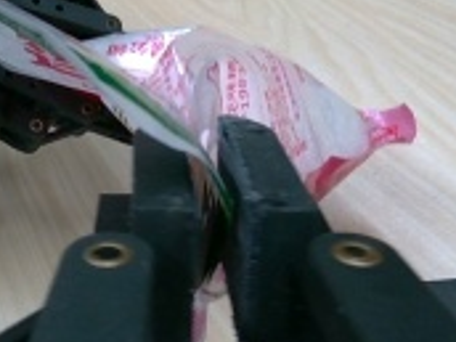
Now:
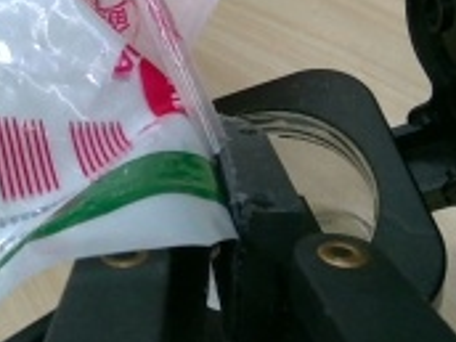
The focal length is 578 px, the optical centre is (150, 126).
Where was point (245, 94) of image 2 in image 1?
hidden
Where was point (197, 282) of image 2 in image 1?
on the gripper
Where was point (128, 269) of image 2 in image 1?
on the gripper
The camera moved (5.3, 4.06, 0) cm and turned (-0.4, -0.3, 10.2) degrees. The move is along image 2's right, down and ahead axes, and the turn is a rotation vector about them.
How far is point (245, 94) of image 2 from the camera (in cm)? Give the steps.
Match in image 1: hidden, so can't triangulate
Estimated depth ≈ 16.2 cm
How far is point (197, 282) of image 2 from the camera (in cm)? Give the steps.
Match in image 1: it moves with the camera, so can't triangulate
Estimated depth ≈ 7.8 cm
